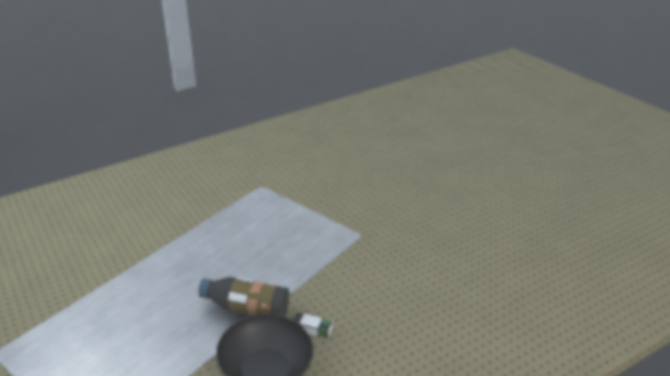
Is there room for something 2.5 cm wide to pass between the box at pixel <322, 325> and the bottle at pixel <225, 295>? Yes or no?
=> No.
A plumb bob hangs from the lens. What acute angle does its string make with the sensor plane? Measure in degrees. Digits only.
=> 34
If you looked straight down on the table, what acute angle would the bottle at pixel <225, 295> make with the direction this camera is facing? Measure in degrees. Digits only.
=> 78
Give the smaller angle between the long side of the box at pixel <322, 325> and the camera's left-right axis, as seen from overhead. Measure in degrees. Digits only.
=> 17
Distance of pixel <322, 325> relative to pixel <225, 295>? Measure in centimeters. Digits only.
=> 14.5
